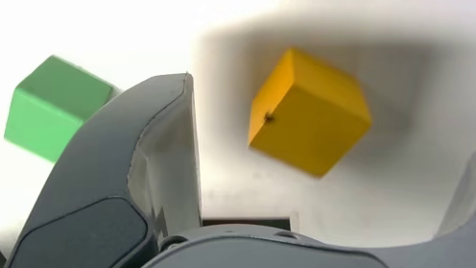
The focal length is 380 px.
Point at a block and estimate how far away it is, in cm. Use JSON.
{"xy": [309, 110], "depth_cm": 16.2}
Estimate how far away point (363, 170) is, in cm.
22.4
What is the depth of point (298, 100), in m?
0.160
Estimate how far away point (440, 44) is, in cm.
17.6
